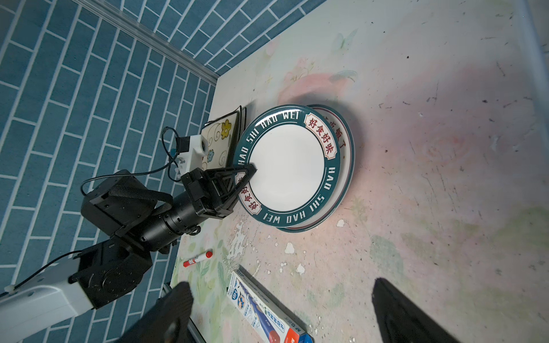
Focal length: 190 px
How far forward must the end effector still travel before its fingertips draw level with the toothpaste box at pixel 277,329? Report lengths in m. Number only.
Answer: 0.103
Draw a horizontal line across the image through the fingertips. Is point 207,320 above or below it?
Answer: below
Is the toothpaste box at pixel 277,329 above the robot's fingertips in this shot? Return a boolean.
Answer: false
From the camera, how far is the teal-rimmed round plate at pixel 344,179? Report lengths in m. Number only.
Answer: 0.256
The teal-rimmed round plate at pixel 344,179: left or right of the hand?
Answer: right
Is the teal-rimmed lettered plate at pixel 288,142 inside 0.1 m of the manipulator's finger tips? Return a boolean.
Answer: false
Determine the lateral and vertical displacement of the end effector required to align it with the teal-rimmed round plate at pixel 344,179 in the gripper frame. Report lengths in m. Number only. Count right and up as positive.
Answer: (0.089, -0.027)
